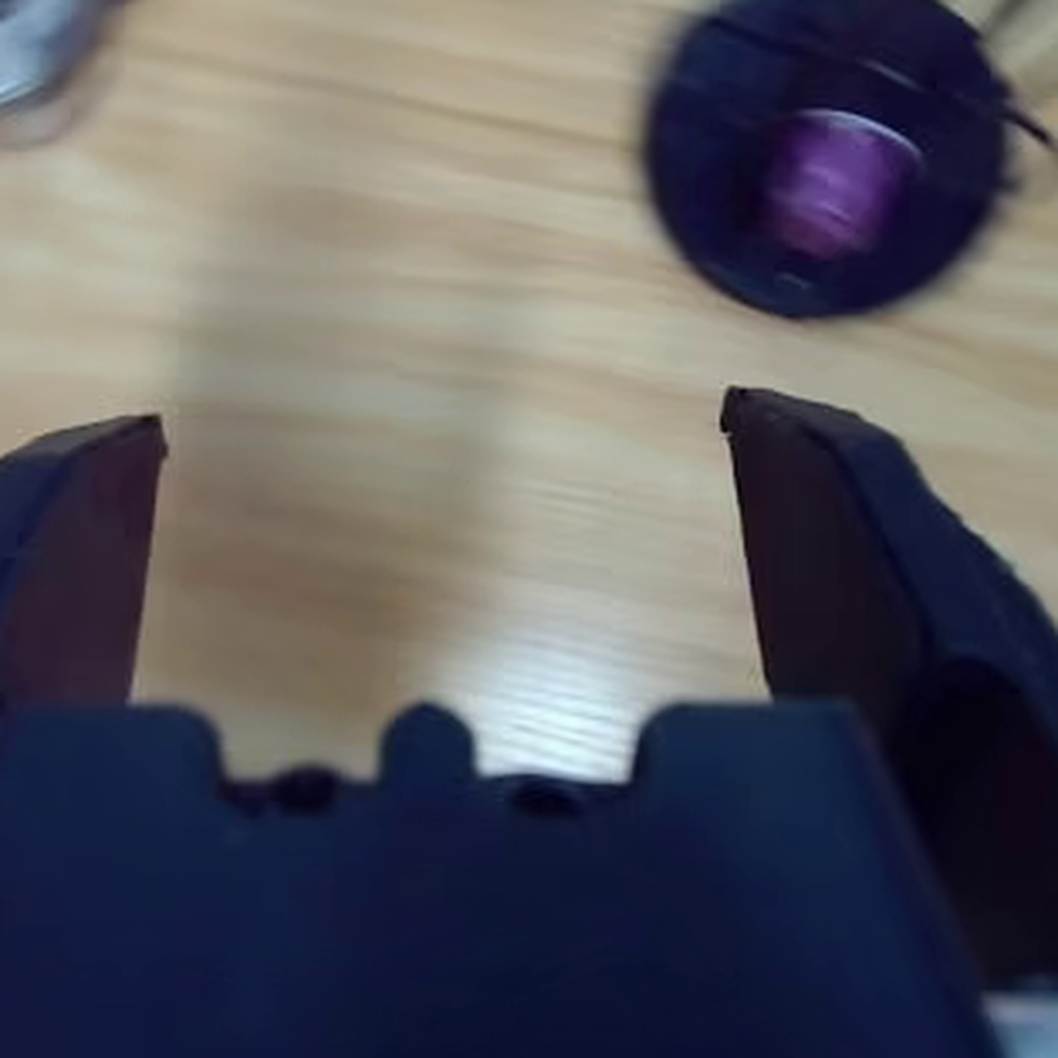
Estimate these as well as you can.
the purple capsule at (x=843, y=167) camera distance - 10in
